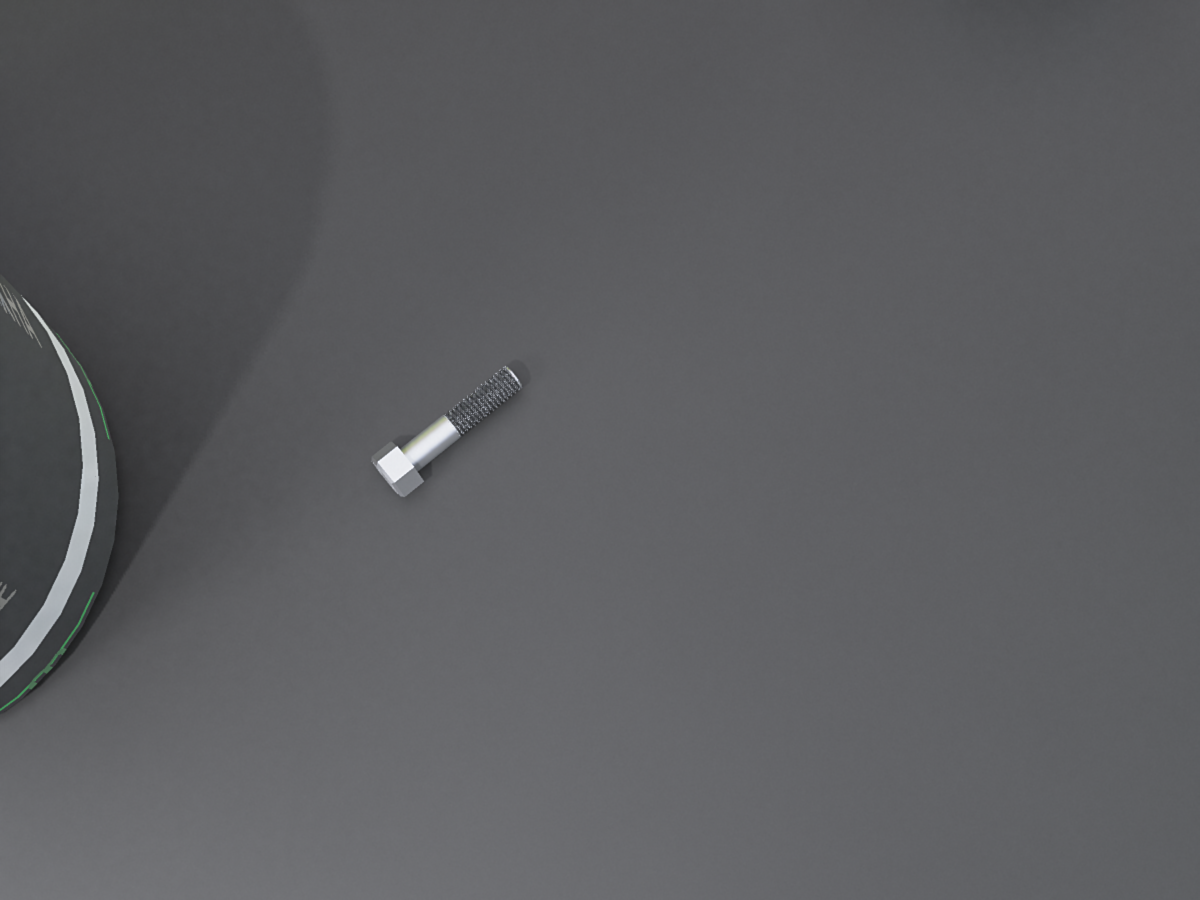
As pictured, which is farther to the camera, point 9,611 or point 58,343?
point 58,343

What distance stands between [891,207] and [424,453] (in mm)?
92

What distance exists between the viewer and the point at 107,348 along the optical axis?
38.9 cm

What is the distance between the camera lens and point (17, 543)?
323 mm

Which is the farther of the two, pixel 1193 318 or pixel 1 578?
pixel 1193 318

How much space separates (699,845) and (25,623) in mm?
115

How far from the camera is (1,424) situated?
30.4 cm

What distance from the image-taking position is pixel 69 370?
35.9 centimetres

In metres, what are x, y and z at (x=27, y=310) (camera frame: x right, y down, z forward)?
(-0.088, -0.021, 0.344)

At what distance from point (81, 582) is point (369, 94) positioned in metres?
0.101

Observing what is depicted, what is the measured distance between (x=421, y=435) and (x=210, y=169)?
0.205 ft

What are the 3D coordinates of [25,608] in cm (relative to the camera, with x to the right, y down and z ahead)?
(-8.7, 2.4, 34.0)

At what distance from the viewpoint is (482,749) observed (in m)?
0.375

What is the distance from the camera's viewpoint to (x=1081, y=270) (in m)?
0.391

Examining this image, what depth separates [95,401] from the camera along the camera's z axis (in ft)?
1.228

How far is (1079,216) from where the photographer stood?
1.290ft

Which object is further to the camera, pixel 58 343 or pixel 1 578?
pixel 58 343
